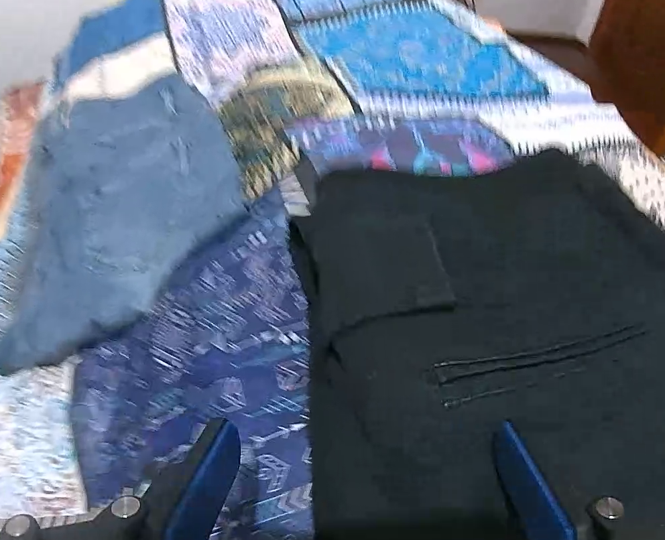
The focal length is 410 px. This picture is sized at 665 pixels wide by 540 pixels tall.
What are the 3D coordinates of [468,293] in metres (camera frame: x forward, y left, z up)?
(0.147, -0.050, -0.008)

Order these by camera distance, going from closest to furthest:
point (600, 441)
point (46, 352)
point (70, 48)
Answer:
point (600, 441) < point (46, 352) < point (70, 48)

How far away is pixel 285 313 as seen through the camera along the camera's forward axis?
7.83 inches

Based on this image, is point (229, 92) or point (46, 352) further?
point (229, 92)

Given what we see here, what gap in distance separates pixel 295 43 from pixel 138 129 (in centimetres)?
25.2

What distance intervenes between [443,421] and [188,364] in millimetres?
133

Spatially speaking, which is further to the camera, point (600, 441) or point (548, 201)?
point (548, 201)

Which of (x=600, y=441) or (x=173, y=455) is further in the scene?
(x=173, y=455)

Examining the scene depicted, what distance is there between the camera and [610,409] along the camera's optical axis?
0.391 ft

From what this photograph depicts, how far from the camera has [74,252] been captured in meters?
0.314

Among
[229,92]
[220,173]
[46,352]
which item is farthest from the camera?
[229,92]

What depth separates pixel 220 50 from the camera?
1.591 ft

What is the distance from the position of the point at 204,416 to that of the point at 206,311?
6.0cm

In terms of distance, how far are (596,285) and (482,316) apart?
64mm

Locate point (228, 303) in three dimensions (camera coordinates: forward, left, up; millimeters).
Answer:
(210, 54, -16)

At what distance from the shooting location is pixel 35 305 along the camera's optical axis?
0.893 feet

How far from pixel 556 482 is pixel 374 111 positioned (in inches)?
13.32

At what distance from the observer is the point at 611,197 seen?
0.626 ft

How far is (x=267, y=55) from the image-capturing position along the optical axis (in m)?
0.495

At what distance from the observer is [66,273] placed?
30.0 centimetres

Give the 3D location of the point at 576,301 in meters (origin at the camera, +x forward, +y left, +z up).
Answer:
(0.149, -0.100, -0.011)

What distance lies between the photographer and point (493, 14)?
1606 millimetres

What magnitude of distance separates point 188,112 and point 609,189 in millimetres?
380
